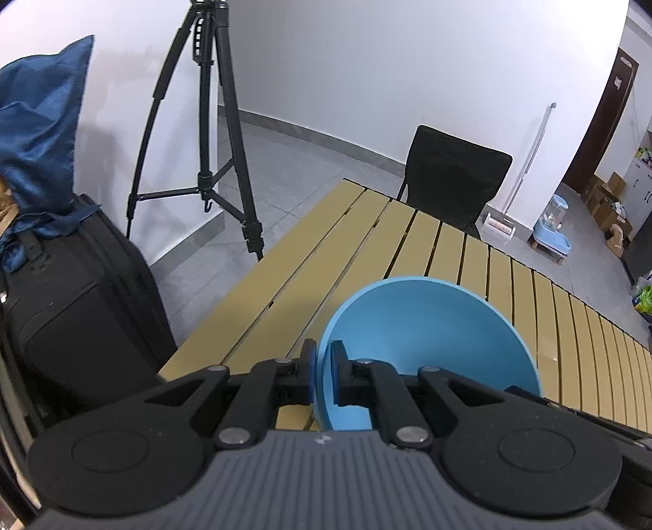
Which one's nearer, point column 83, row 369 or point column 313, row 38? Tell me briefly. Should be point column 83, row 369.
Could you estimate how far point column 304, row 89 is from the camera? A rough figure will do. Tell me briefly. Close to 1.7 m.
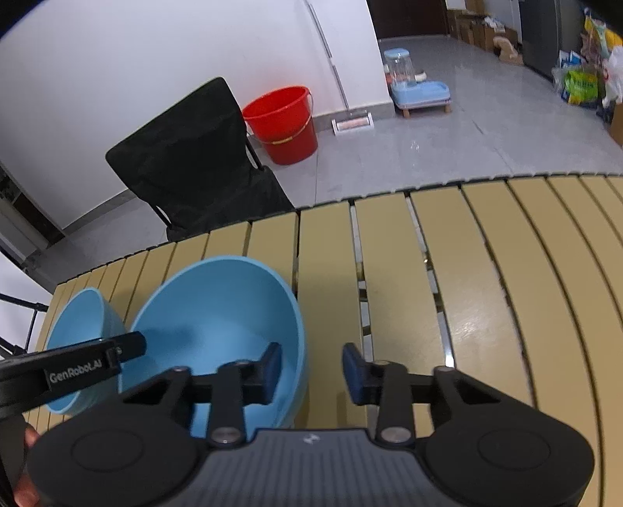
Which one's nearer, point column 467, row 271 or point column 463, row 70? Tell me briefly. Should be point column 467, row 271.
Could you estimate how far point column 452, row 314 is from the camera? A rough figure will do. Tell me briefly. Close to 0.2 m.
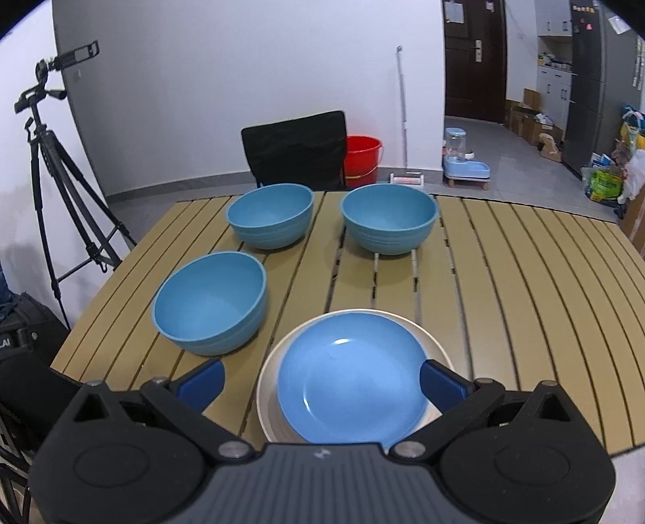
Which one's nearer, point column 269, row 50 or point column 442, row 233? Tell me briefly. Should be point column 442, row 233.
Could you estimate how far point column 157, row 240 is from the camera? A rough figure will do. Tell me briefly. Close to 0.6 m.
